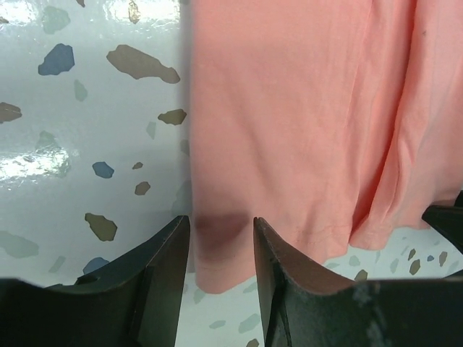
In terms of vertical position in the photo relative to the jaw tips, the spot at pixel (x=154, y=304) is further down.
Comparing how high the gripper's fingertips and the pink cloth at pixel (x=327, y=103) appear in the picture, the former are lower.
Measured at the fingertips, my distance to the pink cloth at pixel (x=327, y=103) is 0.091 m.
